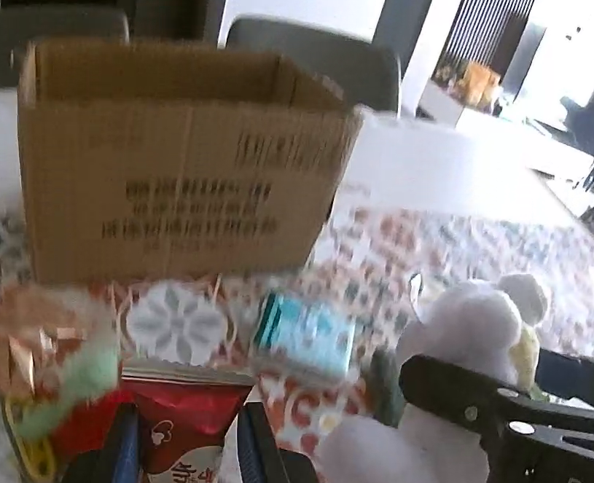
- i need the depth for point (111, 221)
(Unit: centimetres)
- 28.5cm, roughly.
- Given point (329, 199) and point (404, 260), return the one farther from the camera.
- My answer is point (404, 260).
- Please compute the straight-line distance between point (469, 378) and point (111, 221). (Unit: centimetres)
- About 24.2cm.
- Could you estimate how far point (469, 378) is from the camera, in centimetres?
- Roughly 13.8cm.
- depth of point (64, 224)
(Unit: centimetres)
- Maybe 27.0cm.
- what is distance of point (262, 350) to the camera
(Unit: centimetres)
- Close to 30.3cm.
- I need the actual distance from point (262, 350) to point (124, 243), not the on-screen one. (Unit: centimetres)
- approx 12.4cm
